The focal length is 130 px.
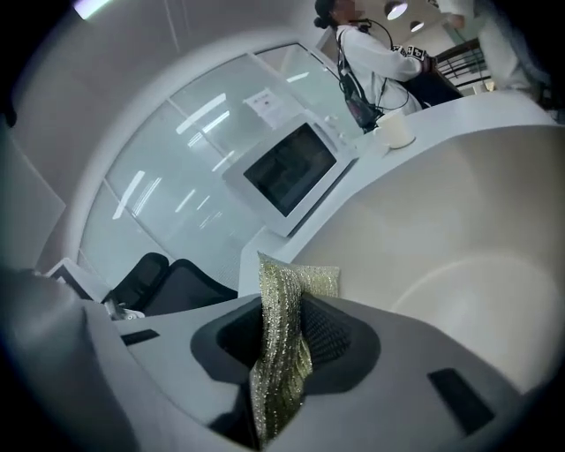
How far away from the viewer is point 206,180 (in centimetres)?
108.9

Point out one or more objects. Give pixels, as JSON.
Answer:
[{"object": "gold-green scrubber", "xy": [283, 345]}]

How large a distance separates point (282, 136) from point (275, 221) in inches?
9.73

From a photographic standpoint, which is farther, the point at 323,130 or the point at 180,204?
the point at 180,204

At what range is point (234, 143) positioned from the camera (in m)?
1.11

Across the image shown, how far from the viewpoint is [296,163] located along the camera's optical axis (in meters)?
0.37

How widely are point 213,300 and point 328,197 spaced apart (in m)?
0.71

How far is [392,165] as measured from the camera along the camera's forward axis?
0.840 feet

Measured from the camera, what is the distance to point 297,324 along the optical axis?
0.09 metres

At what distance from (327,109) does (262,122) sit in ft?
2.88

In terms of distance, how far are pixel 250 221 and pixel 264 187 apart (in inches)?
36.95

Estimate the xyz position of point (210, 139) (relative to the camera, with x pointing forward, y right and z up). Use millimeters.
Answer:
(1038, -702, 828)

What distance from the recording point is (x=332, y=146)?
0.39 m

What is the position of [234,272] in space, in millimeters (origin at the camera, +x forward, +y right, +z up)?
(1262, -508, -461)

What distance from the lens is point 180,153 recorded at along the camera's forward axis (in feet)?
3.20

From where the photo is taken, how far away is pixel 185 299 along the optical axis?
51.3 centimetres

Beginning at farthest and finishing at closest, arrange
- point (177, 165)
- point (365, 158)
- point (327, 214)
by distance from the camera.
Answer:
point (177, 165) → point (365, 158) → point (327, 214)

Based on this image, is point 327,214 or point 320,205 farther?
point 320,205
